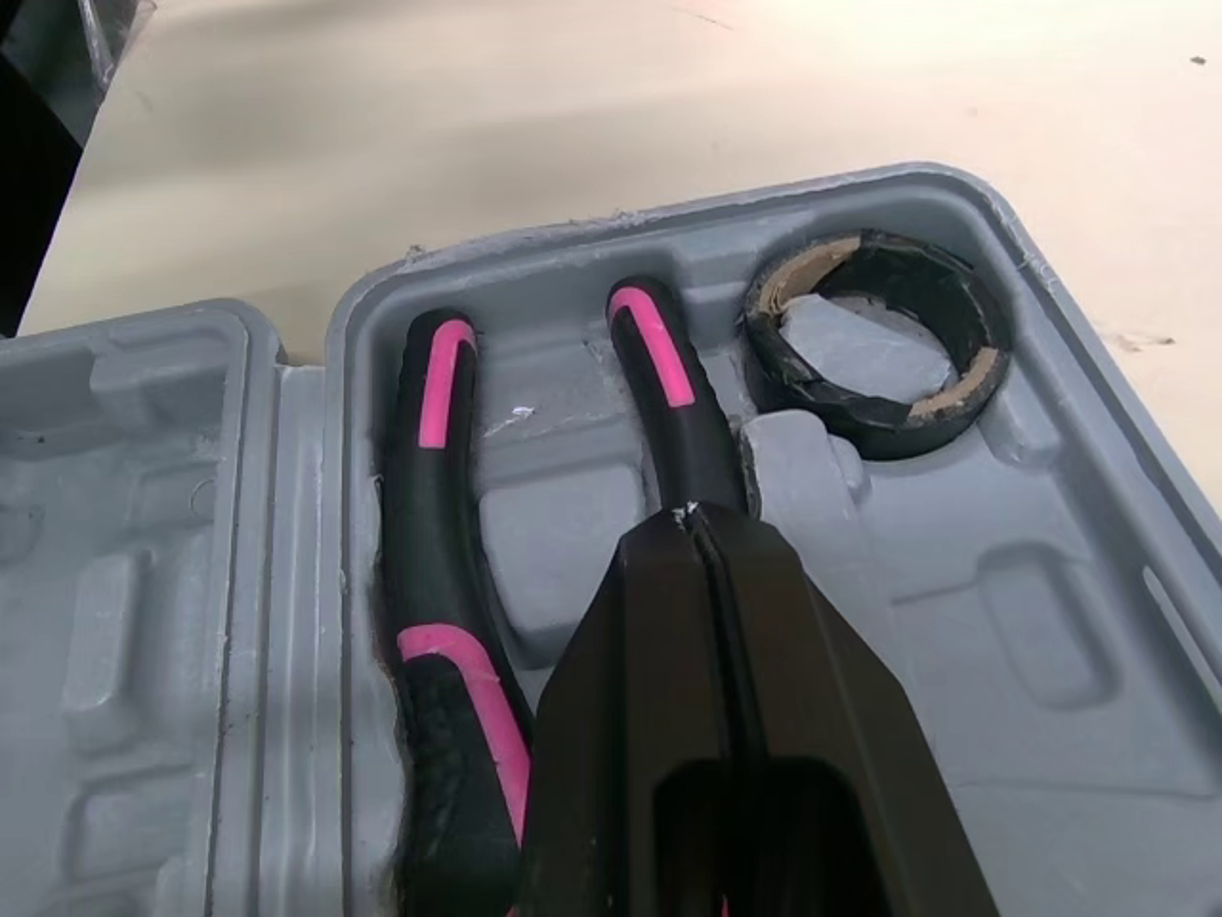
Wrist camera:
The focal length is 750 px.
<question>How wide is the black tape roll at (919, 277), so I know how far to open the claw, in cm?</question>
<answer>4.4 cm, roughly.</answer>
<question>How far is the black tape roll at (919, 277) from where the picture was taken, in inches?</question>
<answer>That's 5.3 in.</answer>
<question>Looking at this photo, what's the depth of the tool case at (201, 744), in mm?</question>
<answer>The tool case at (201, 744) sits about 98 mm away.</answer>
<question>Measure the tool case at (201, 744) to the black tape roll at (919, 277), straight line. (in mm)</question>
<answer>roughly 134 mm</answer>
